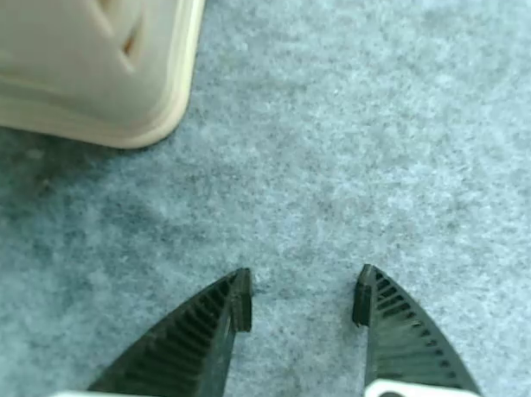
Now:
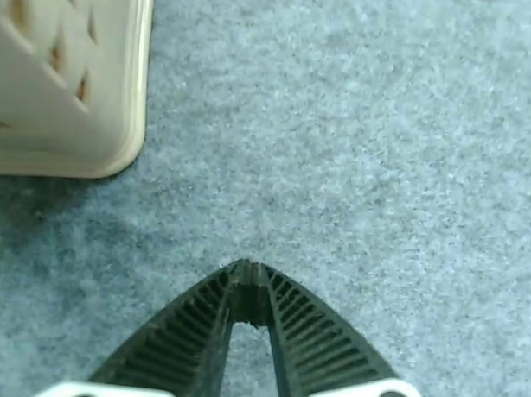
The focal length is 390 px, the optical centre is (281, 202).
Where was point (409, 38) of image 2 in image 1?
[522, 31]
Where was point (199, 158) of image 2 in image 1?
[250, 142]
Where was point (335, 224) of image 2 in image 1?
[398, 246]
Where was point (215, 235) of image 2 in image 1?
[256, 238]
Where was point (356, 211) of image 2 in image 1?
[424, 233]
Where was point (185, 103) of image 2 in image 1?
[242, 71]
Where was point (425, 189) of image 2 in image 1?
[509, 219]
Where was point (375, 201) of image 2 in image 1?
[448, 225]
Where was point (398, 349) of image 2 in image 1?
hidden
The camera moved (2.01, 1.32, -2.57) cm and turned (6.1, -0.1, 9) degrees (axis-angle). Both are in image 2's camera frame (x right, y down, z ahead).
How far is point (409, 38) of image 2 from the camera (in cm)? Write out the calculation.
Same point in image 1: (522, 31)
Lens distortion: small
Corrected for the turn = (522, 31) rotated by (-6.1, 0.1, -9) degrees = (487, 45)
Disparity in x = 487 - 409 = 78 px
Pixels from centre = 487 - 281 = 206 px
Depth = (focal length * move right - pixels from centre * move ahead) / disparity = (390 * 2.01 - 206 * (-2.57)) / 78 = (783.9 - (-529.42)) / 78 = 1313.32 / 78 = 16.8 cm
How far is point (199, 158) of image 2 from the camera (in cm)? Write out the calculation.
Same point in image 1: (250, 142)
Lens distortion: small
Corrected for the turn = (250, 142) rotated by (-6.1, 0.1, -9) degrees = (245, 189)
Disparity in x = 245 - 199 = 46 px
Pixels from centre = 245 - 281 = -36 px
Depth = (focal length * move right - pixels from centre * move ahead) / disparity = (390 * 2.01 - (-36) * (-2.57)) / 46 = (783.9 - 92.52) / 46 = 691.38 / 46 = 15.0 cm
